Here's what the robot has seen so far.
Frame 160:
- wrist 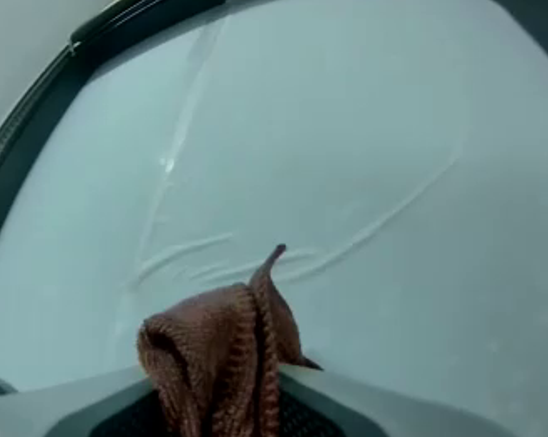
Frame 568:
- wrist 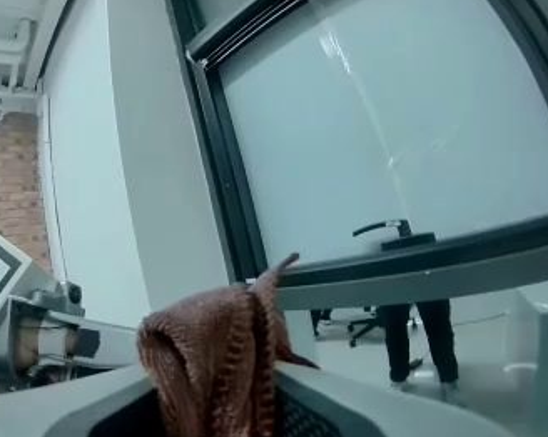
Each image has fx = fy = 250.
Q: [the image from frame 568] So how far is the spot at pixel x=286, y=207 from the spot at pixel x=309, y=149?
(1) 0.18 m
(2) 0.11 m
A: (1)
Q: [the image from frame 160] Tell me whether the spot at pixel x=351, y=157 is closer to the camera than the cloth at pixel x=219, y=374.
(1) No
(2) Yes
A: (1)
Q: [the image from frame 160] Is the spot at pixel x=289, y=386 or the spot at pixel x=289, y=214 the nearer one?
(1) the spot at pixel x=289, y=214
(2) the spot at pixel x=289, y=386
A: (2)
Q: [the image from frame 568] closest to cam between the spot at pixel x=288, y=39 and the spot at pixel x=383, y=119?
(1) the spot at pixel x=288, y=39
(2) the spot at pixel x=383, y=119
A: (2)
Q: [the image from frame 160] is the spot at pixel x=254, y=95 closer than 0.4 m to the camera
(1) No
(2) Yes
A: (2)
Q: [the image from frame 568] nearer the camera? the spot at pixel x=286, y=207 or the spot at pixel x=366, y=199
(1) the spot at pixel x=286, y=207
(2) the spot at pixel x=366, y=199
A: (2)
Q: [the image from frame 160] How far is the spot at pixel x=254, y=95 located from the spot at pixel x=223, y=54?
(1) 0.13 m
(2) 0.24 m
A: (1)
